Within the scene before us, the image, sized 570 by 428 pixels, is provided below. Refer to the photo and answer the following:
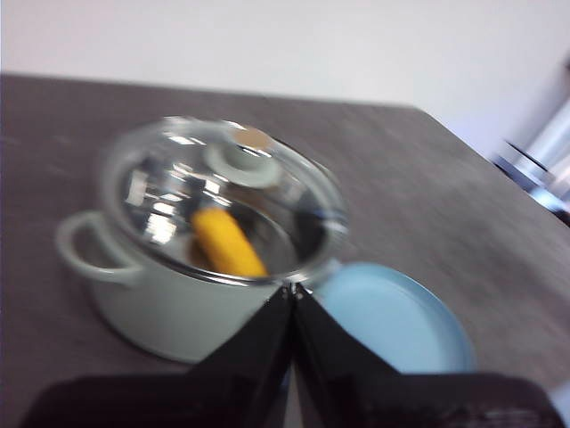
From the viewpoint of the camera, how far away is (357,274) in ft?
1.764

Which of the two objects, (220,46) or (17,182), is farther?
(220,46)

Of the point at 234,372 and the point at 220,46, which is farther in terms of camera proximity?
the point at 220,46

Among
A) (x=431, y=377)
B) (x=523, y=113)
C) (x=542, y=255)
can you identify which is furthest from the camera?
(x=523, y=113)

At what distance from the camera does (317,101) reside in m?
0.987

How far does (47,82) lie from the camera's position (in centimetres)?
68.1

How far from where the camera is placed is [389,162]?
0.855 metres

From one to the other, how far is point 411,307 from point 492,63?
979 millimetres

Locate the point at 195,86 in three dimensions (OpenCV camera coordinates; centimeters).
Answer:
(-20.1, -26.9, 84.8)

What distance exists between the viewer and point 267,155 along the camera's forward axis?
0.354 metres

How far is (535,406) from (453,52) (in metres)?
1.217

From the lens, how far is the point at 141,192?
37.6cm

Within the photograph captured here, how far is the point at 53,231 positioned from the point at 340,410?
1.577 feet

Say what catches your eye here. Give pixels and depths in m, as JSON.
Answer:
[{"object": "steamer", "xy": [197, 268], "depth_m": 0.297}, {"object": "corn", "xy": [229, 243], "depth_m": 0.406}]

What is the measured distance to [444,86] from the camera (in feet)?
3.895

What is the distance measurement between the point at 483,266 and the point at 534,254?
0.158m

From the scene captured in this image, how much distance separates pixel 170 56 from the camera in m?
0.790

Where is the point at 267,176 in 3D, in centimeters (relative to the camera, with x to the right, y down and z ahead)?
(-2.2, -3.4, 36.5)
